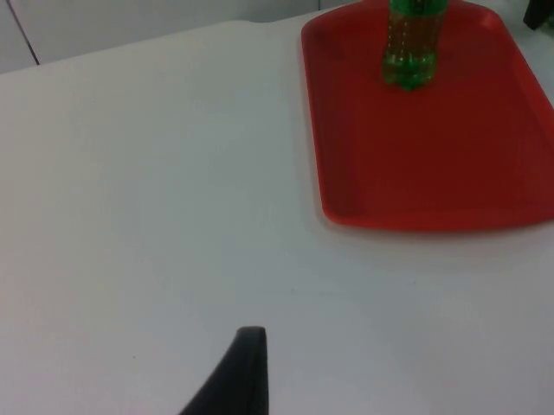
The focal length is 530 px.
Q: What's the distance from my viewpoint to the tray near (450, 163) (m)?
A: 0.536
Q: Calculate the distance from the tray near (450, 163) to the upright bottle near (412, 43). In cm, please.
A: 13.9
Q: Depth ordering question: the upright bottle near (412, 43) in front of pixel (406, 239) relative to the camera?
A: No.
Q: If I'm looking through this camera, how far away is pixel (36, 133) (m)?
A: 0.607
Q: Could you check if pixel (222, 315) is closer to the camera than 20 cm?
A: No.
